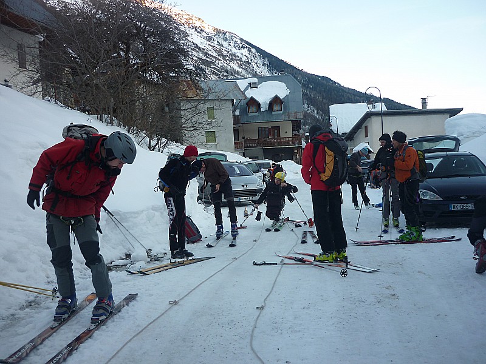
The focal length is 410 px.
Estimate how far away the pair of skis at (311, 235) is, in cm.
846.1
